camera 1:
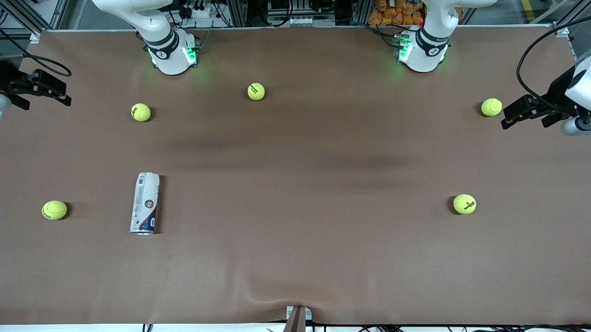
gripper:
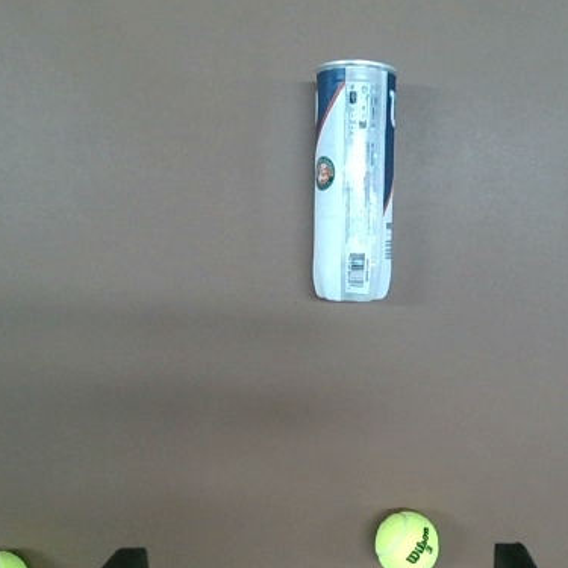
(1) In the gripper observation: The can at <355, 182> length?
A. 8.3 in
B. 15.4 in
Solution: A
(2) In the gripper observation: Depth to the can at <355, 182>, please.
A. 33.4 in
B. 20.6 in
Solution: B
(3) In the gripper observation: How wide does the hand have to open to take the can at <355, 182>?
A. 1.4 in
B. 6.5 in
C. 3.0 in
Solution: C
